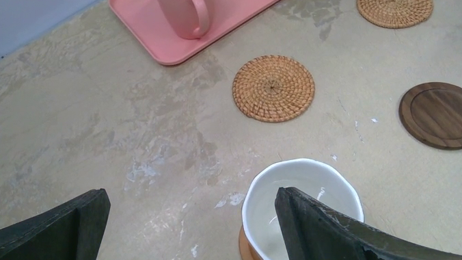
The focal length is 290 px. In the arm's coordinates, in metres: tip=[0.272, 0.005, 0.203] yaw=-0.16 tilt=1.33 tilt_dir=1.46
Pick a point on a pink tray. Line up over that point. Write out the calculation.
Pink tray: pixel (243, 3)
Where the gripper would land: (233, 253)
Offset right in the picture: about 0.031 m
Offset up in the picture: about 0.377 m
Picture right, in the arm's axes = (cos(yaw), sin(yaw)) = (cos(-0.16), sin(-0.16)) = (0.987, -0.159)
Picture up, in the arm's axes = (-sin(yaw), cos(yaw)) = (0.159, 0.987)
Move = offset right * picture right + offset up * picture up = 0.031 * (0.987, -0.159) + 0.377 * (0.159, 0.987) = (0.091, 0.367) m
New position = tip + move = (0.272, 0.005) + (0.091, 0.367) = (0.363, 0.372) m
Distance to move = sqrt(0.091^2 + 0.367^2) = 0.378 m
Lined up already (within 0.02 m)? 0.378 >= 0.02, so no
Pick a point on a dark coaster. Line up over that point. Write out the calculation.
Dark coaster: pixel (444, 113)
Where the gripper would land: (233, 253)
Offset right in the picture: about 0.253 m
Offset up in the picture: about 0.147 m
Picture right, in the arm's axes = (cos(yaw), sin(yaw)) = (cos(-0.16), sin(-0.16)) = (0.987, -0.159)
Picture up, in the arm's axes = (-sin(yaw), cos(yaw)) = (0.159, 0.987)
Move = offset right * picture right + offset up * picture up = 0.253 * (0.987, -0.159) + 0.147 * (0.159, 0.987) = (0.273, 0.105) m
New position = tip + move = (0.272, 0.005) + (0.273, 0.105) = (0.545, 0.110) m
Distance to move = sqrt(0.273^2 + 0.105^2) = 0.292 m
Lined up already (within 0.02 m)? 0.292 >= 0.02, so no
